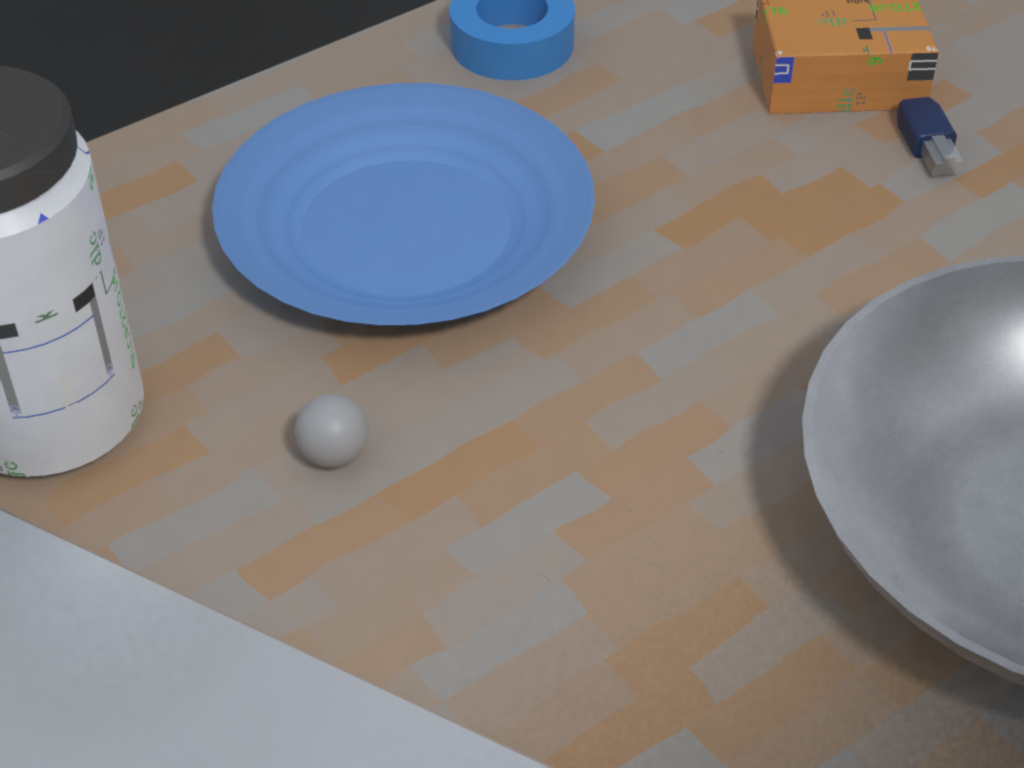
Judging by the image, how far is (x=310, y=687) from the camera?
1.647 ft

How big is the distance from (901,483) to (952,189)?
0.566 ft

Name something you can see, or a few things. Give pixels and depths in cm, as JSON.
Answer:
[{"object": "plug", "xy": [929, 134], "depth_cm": 69.0}, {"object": "plate", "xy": [403, 203], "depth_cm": 67.3}]

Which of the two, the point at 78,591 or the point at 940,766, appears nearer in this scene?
the point at 940,766

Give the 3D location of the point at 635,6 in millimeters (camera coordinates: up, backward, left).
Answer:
(175, -780, -57)

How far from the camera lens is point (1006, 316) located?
0.595 meters

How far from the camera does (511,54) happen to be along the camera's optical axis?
729 millimetres

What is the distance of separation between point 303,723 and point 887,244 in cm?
30.8

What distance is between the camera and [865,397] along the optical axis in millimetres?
570

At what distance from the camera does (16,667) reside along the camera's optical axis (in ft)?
1.665

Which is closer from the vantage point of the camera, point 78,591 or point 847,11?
point 78,591

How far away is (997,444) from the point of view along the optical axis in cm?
58.0

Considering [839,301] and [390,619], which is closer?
[390,619]

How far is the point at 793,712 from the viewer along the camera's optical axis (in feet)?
1.670

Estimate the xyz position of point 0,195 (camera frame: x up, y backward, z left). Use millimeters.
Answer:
(55, -491, 149)

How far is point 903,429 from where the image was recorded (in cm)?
57.5

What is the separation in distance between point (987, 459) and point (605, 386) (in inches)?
5.30

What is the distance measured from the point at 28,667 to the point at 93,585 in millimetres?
34
